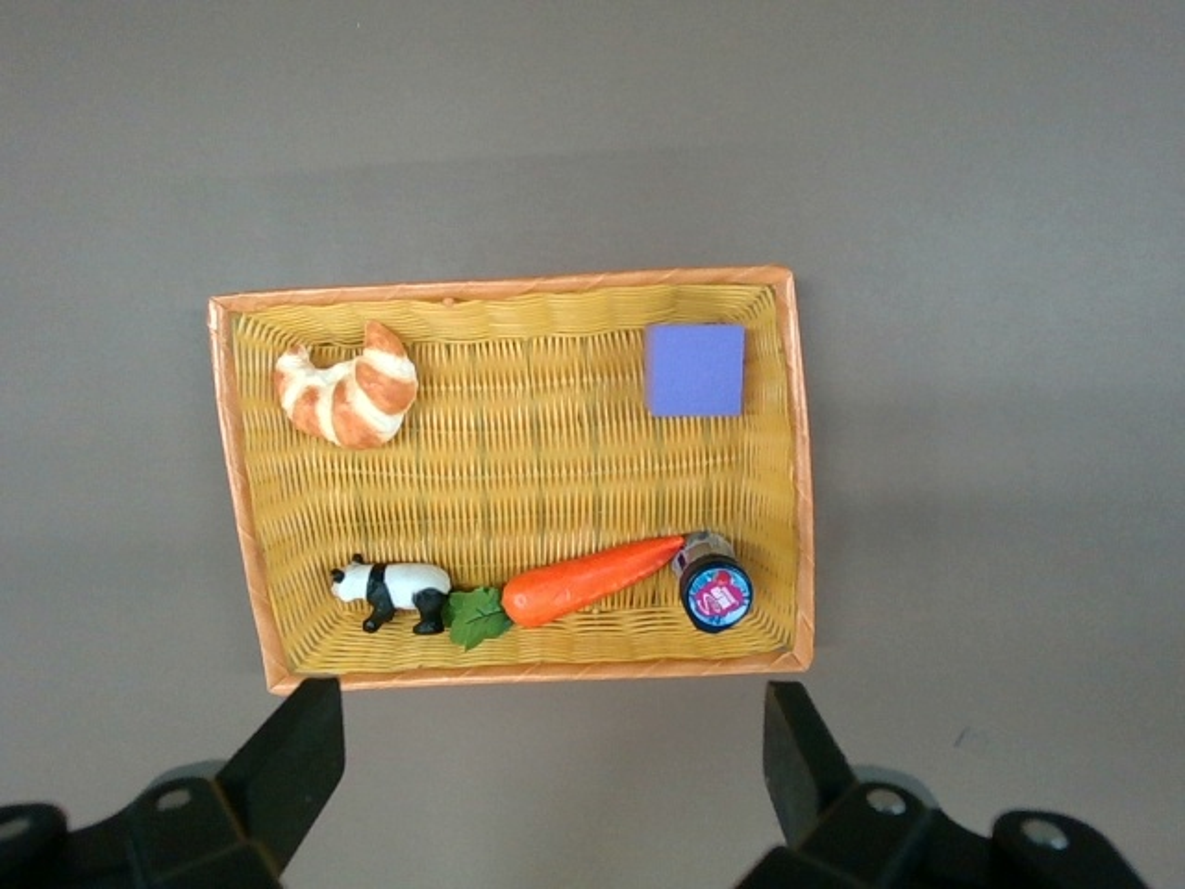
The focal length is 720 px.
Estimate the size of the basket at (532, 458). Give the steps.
True span ≈ 39.7 cm
Opposite edges: (231, 496), (808, 466)
Span in pixels = √((808 − 231)² + (496 − 466)²) = 578 px
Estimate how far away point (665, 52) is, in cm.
51.6
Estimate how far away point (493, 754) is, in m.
0.590
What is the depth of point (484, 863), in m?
0.604
